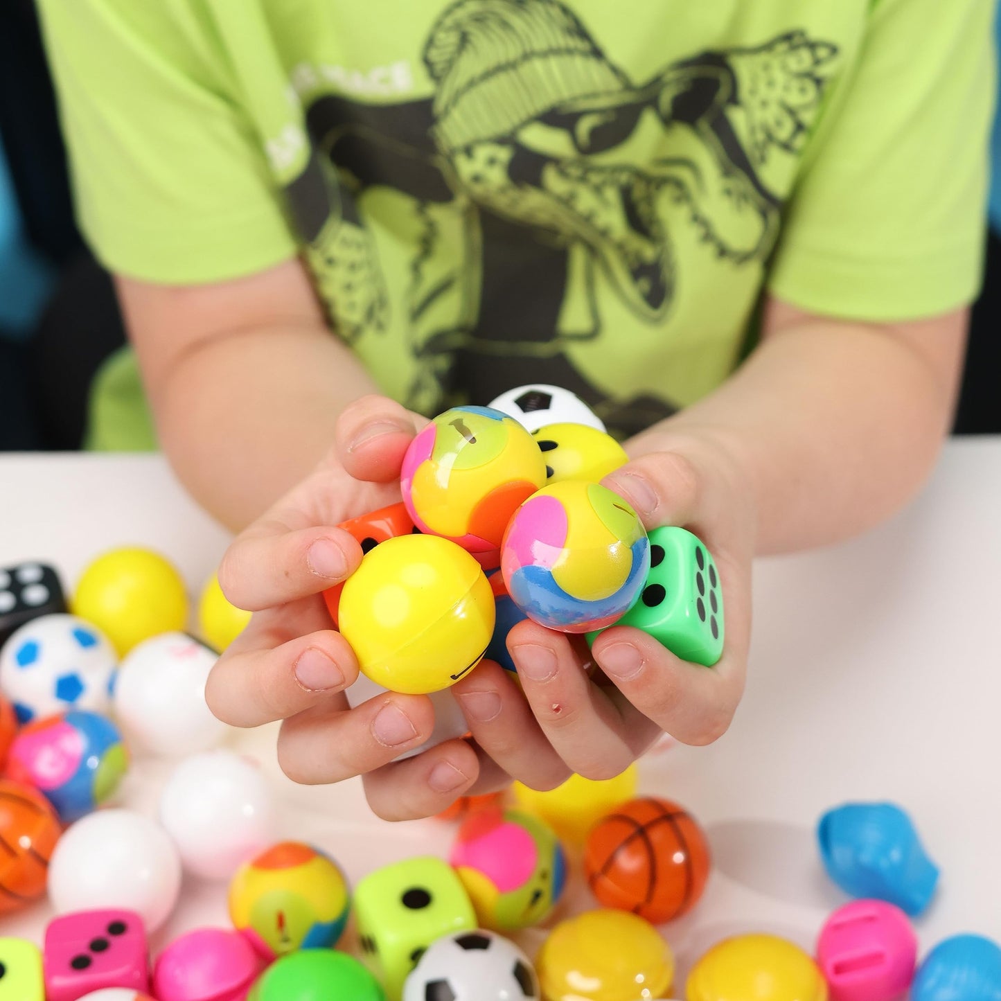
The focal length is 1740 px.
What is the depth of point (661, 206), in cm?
52.8
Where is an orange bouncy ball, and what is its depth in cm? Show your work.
Location: (648, 860)
Edge pixels: (587, 840), (706, 879)
Apparent size = √((706 - 587)² + (879 - 840)²) = 125 px
Real size ≈ 3.0 cm
Distance = focal length · real size / apparent size = 1740 · 3.0 / 125 = 41.8 cm
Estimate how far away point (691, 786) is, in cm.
46.2
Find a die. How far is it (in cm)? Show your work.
Location: (681, 598)
Edge pixels: (670, 526), (693, 663)
Apparent size = √((693 - 670)² + (663 - 526)²) = 139 px
Real size ≈ 2.9 cm
Distance = focal length · real size / apparent size = 1740 · 2.9 / 139 = 36.3 cm
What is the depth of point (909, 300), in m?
0.507
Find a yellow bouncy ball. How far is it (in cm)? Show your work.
Location: (418, 614)
Edge pixels: (407, 692), (425, 535)
Apparent size = √((425 - 407)² + (692 - 535)²) = 158 px
Real size ≈ 3.2 cm
Distance = focal length · real size / apparent size = 1740 · 3.2 / 158 = 35.2 cm
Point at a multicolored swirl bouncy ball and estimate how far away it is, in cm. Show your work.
Location: (470, 476)
Edge pixels: (447, 537), (495, 411)
Apparent size = √((495 - 447)² + (537 - 411)²) = 135 px
Real size ≈ 2.9 cm
Distance = focal length · real size / apparent size = 1740 · 2.9 / 135 = 37.4 cm
